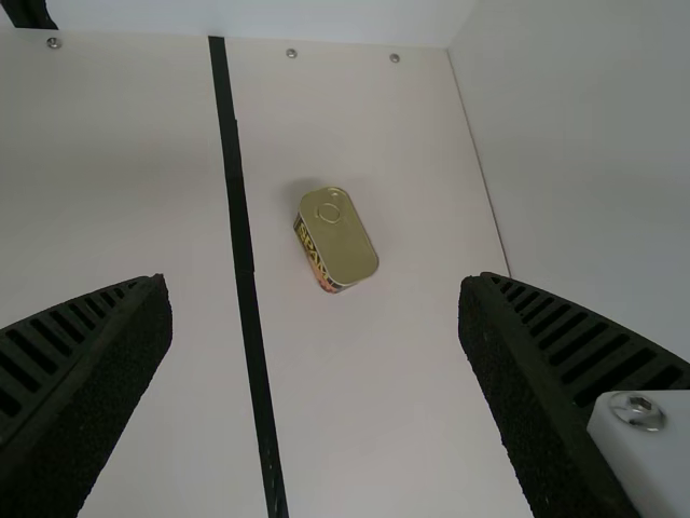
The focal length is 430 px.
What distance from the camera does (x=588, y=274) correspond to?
0.421 meters

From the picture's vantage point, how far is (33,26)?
44.3 cm

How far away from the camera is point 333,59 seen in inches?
21.16

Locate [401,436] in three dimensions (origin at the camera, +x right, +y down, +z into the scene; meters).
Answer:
(0.056, 0.179, 0.425)

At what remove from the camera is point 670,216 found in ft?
1.121

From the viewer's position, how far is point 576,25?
0.401 m

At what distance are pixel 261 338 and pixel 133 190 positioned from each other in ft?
0.647

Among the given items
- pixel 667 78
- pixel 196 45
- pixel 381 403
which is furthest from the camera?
pixel 196 45

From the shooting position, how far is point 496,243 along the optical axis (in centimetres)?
52.4

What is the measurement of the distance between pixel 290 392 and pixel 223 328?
8.9cm

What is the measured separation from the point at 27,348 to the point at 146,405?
0.334m

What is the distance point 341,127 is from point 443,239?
0.182 meters

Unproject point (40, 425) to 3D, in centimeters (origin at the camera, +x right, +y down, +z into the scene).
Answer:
(-4.7, 2.6, 6.4)

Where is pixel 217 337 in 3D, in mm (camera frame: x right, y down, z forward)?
(-123, 76, 405)

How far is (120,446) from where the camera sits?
0.359m

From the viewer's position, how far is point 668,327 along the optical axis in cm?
35.1

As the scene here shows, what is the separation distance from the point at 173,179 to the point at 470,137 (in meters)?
0.375

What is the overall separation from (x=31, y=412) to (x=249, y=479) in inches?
14.12

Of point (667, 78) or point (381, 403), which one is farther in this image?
point (381, 403)

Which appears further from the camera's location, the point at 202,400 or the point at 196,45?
the point at 196,45

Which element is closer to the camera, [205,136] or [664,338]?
[664,338]

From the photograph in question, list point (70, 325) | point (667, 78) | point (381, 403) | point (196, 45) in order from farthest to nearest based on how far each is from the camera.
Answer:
1. point (196, 45)
2. point (381, 403)
3. point (667, 78)
4. point (70, 325)

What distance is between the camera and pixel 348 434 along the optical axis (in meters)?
0.412
